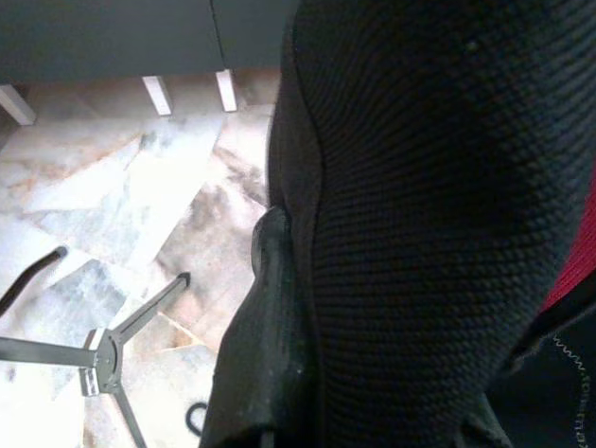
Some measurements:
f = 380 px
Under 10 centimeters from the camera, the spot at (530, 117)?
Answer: yes
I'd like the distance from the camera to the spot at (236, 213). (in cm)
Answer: It's about 88.1 centimeters away.
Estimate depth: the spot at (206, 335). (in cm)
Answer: Close to 74.3 centimeters.
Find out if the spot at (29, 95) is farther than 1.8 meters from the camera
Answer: no
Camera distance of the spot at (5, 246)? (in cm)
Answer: Its depth is about 84.6 centimeters.
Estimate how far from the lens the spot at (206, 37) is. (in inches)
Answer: Its depth is about 29.6 inches.
